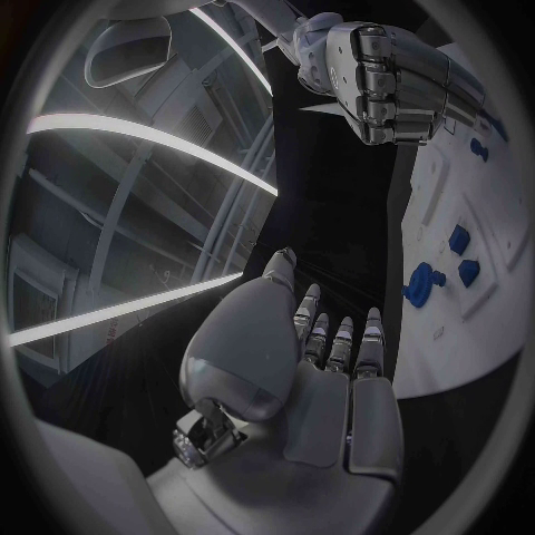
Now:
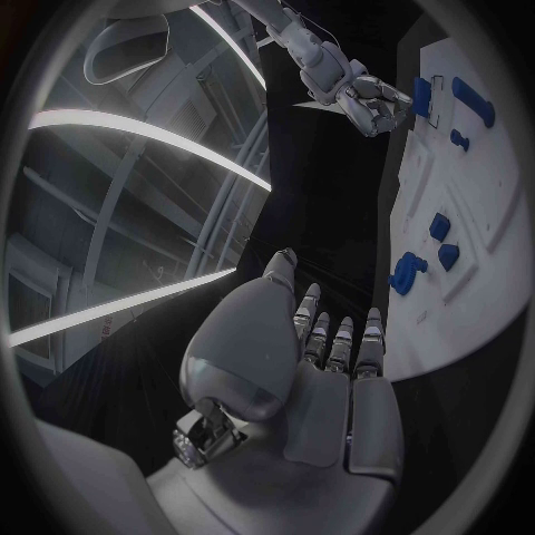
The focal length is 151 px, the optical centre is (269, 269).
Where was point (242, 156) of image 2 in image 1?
[248, 161]
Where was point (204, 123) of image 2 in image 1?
[210, 128]
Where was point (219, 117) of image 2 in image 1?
[225, 122]
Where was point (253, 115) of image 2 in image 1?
[259, 120]
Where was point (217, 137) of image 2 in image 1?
[224, 142]
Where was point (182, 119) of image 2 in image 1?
[188, 124]
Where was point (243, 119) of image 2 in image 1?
[249, 124]
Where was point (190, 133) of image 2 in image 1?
[196, 138]
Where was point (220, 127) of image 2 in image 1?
[226, 132]
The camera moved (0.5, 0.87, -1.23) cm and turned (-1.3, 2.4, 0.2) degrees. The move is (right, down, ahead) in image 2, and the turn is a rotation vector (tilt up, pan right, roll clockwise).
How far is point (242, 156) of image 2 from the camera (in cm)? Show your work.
In image 1: (248, 161)
Lens distortion: too large to triangulate
Depth: about 250.5 cm
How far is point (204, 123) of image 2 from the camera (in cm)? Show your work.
In image 1: (210, 128)
Lens distortion: too large to triangulate
Depth: about 211.7 cm
